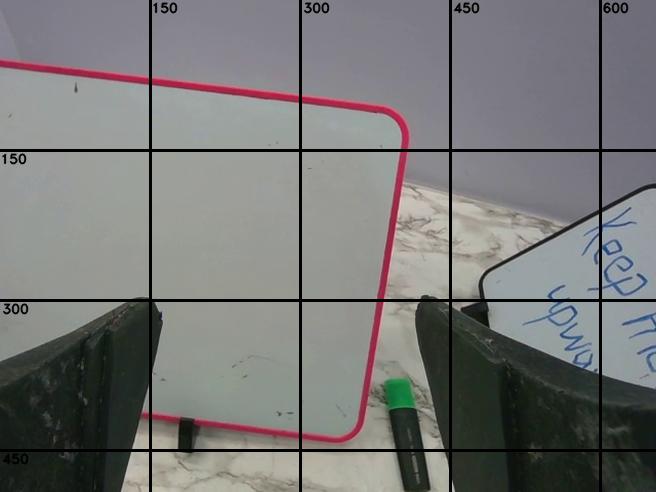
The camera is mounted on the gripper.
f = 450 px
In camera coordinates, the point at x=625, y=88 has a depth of 22.3 inches.
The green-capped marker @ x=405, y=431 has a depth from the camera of 16.6 inches.
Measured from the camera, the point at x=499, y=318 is 19.8 inches away.
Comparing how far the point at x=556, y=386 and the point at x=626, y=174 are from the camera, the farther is the point at x=626, y=174.
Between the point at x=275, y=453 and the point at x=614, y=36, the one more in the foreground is the point at x=275, y=453.
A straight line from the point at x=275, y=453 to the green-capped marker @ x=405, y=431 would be 4.9 inches long.
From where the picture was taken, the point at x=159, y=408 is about 15.4 inches away.
